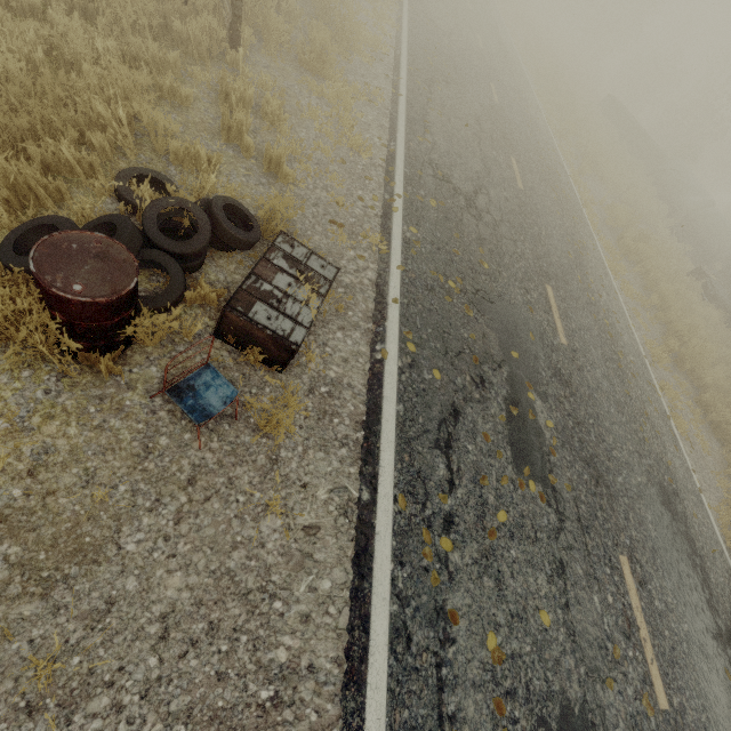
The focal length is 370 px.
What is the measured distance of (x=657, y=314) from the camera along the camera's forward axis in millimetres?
11133

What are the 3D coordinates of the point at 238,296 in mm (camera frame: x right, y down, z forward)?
(-1160, -629, 3328)

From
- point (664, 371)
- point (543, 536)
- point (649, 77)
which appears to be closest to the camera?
point (543, 536)

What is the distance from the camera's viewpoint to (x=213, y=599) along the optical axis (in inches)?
105

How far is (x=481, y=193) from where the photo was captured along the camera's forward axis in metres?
8.00

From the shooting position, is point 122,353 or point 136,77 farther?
point 136,77

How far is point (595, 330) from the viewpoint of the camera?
779cm

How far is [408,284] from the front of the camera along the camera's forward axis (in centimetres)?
530

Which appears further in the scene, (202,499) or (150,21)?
(150,21)

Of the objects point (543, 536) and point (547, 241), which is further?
point (547, 241)

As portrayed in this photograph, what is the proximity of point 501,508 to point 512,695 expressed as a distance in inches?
63.4

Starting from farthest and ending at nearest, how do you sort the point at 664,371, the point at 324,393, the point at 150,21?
the point at 664,371, the point at 150,21, the point at 324,393

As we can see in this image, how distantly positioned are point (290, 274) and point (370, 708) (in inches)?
147

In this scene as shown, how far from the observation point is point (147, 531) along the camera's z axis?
266cm

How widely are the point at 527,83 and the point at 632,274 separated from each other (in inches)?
435

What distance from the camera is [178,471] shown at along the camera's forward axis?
9.61 feet

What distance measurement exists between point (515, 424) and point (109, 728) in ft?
15.5

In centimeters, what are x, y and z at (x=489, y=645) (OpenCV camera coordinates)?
(113, 257, 334)

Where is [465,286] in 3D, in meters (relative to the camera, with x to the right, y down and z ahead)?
(1.63, -1.30, 5.98)

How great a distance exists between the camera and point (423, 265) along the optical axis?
570cm

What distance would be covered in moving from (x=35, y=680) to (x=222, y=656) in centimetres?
103

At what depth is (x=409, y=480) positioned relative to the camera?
12.4 ft

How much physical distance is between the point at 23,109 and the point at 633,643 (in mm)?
8427
